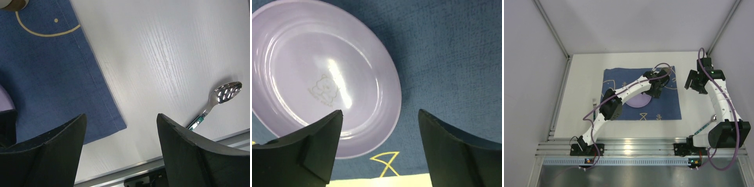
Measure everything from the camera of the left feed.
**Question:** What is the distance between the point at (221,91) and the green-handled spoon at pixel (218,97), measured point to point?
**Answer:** 1.4 centimeters

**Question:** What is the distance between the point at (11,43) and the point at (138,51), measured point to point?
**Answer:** 23.8 centimeters

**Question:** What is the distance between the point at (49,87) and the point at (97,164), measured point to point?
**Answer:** 22.7 centimeters

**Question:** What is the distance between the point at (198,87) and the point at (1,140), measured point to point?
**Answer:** 34.8 centimeters

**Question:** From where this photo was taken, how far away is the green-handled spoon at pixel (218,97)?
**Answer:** 30.3 centimeters

